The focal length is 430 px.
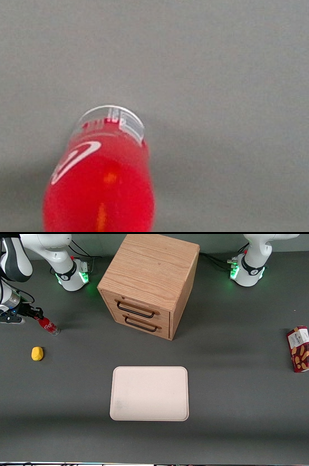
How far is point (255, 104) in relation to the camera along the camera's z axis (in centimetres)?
30.2

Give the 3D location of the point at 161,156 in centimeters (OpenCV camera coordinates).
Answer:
(0.4, 2.9, 30.6)

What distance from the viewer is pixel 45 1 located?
0.277 metres

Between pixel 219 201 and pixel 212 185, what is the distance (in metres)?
0.013

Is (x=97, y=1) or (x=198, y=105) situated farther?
(x=198, y=105)

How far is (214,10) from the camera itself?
0.286 m

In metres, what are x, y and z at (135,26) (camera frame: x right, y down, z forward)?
(-0.013, -0.059, 0.285)

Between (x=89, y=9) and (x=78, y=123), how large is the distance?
75 mm

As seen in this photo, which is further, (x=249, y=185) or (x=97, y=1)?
(x=249, y=185)

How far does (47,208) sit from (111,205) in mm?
28

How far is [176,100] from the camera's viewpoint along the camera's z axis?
298mm

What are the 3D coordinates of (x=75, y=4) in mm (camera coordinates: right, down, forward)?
(-52, -74, 278)

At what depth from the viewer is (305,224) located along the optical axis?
1.069 feet

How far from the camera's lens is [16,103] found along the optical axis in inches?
11.43

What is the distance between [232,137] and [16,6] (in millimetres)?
172

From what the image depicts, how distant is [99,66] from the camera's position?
0.289 m

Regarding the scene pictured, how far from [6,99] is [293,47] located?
19.7 cm

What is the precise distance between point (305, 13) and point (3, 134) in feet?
0.722

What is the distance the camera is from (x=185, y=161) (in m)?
0.308

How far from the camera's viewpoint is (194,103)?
0.982ft
